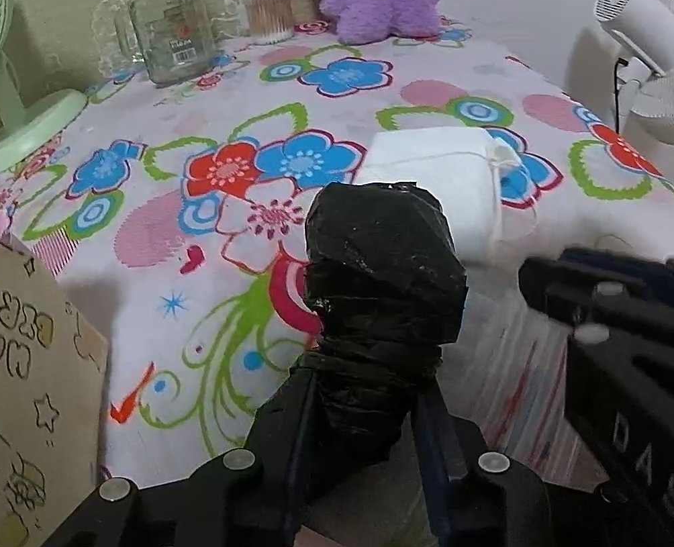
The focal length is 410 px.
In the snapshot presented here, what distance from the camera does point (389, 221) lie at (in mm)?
112

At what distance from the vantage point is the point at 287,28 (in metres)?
0.436

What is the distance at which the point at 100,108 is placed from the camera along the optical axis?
0.397m

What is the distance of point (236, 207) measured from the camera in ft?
0.738

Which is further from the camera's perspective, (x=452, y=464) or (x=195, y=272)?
(x=195, y=272)

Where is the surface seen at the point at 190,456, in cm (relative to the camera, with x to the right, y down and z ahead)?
(-5.5, 6.7, 13.6)

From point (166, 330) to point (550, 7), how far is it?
2.355ft

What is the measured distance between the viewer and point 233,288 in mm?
187

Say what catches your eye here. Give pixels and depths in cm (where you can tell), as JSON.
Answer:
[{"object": "swab container", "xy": [268, 13], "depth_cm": 40.9}, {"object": "glass jar", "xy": [173, 29]}]

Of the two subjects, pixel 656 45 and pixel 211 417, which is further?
pixel 656 45

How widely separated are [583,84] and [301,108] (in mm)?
645

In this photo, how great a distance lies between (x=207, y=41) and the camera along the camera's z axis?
1.255 ft

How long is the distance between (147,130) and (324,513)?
33.0cm

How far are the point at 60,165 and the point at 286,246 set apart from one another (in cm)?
27.9

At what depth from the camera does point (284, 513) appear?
2.65 inches

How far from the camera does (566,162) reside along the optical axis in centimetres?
22.3

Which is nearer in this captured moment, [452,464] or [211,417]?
[452,464]

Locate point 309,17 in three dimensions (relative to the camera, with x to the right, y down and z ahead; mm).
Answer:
(-43, -351, 490)
